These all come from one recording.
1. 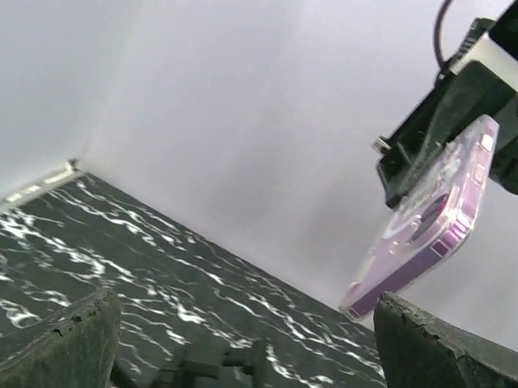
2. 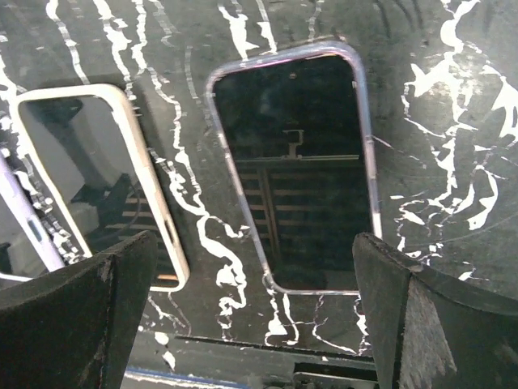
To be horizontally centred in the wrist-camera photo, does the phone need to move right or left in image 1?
Left
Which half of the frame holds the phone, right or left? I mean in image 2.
Left
